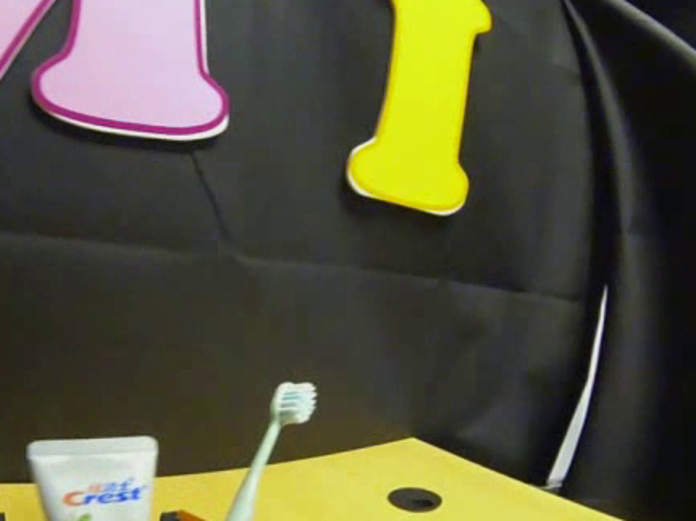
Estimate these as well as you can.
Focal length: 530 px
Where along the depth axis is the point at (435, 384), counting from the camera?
593 millimeters.
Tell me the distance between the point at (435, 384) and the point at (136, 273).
385 millimeters.
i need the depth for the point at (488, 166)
614 millimeters.
